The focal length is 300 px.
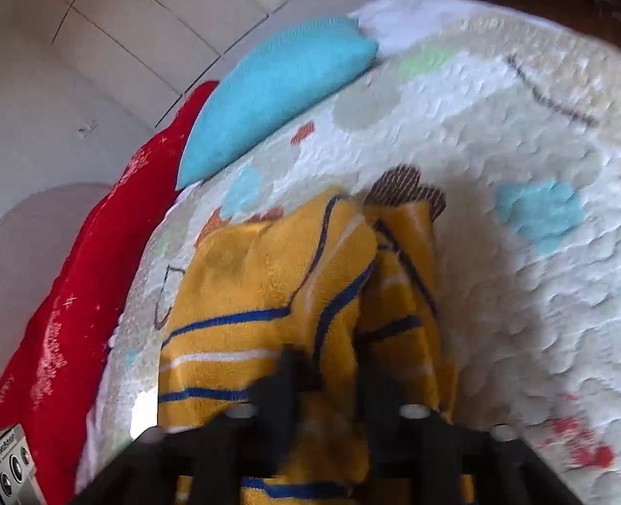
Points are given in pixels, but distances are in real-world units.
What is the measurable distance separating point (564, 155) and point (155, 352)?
50.9 cm

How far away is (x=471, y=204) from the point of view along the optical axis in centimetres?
17.5

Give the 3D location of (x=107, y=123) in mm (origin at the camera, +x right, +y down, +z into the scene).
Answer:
(-1511, -980, 1723)

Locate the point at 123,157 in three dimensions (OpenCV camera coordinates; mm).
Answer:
(-1335, -698, 1783)

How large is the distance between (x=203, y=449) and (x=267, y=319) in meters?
0.090

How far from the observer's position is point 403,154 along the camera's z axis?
0.810ft

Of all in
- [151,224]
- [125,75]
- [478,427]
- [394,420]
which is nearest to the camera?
[394,420]

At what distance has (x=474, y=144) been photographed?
19.4cm

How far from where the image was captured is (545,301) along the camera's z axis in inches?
4.47

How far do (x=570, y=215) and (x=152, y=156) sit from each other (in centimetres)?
93.4

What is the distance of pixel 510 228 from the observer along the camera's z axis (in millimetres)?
147

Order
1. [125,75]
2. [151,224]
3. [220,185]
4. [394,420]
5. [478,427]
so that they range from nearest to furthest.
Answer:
[394,420], [478,427], [220,185], [151,224], [125,75]

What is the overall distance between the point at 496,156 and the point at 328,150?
7.70 inches

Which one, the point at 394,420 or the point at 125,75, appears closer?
the point at 394,420

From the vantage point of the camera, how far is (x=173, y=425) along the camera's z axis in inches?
5.84

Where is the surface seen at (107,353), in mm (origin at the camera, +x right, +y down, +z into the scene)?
(-468, 219, 547)

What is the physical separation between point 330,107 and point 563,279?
36.6 centimetres

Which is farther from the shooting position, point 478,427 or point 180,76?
point 180,76

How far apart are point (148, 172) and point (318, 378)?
0.822 m

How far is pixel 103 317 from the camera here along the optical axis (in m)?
0.550

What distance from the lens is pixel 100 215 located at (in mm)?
658

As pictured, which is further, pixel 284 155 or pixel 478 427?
pixel 284 155

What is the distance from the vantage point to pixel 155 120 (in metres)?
2.036
